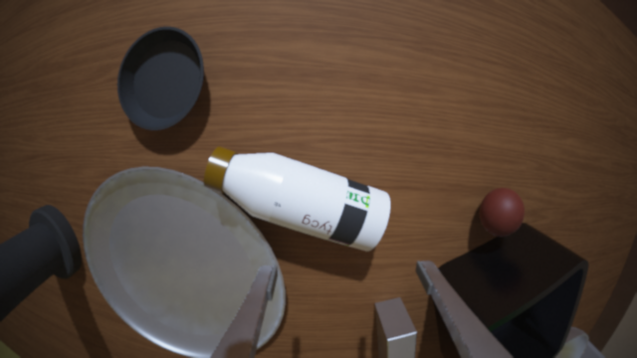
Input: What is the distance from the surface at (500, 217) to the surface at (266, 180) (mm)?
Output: 181
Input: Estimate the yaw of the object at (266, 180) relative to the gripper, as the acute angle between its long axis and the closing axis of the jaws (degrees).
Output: 21
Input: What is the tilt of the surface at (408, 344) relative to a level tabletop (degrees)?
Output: 0
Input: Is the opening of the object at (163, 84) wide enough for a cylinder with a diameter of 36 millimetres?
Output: Yes
